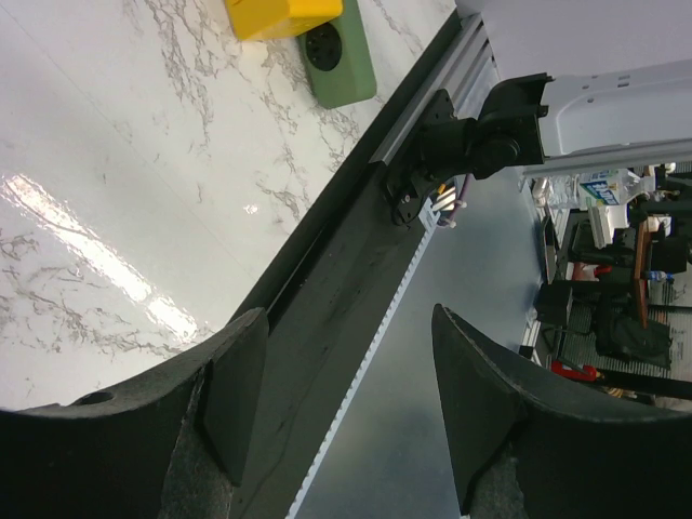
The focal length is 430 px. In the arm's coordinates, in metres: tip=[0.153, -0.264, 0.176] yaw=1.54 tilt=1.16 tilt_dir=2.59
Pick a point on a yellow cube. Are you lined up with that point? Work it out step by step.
Yellow cube: pixel (257, 18)
Going straight down, the gripper lands at: (141, 299)
Offset right in the picture ≈ 0.065 m
Offset up in the picture ≈ 0.197 m
Picture right, in the arm's axes = (cos(yaw), sin(yaw)) = (cos(1.54), sin(1.54)) = (0.031, 1.000)
Picture up, in the arm's axes = (-sin(yaw), cos(yaw)) = (-1.000, 0.031)
Move = offset right * picture right + offset up * picture up = 0.065 * (0.031, 1.000) + 0.197 * (-1.000, 0.031) = (-0.195, 0.071) m
Goal = tip + move = (0.153, -0.264) + (-0.195, 0.071) = (-0.042, -0.193) m
Length of the move = sqrt((-0.195)^2 + 0.071^2) = 0.208 m
Lined up (within 0.02 m)? 0.208 >= 0.02, so no
